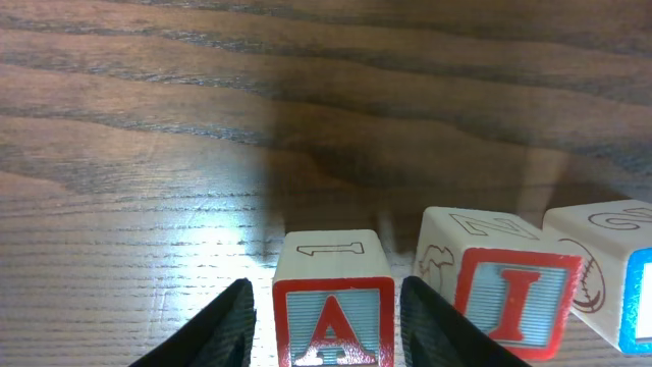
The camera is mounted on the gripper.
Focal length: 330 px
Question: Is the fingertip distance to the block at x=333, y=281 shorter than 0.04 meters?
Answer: yes

